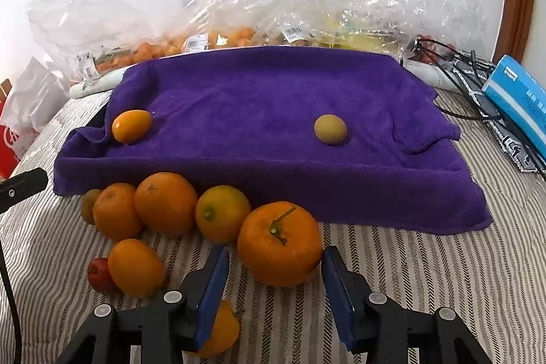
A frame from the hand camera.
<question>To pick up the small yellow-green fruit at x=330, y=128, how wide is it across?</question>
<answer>1.0 in</answer>
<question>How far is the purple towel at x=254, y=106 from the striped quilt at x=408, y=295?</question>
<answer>8.2 in</answer>
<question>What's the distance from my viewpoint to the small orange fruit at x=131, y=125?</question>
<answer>7.7 in</answer>
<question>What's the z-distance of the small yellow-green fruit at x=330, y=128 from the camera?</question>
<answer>7.0 in</answer>
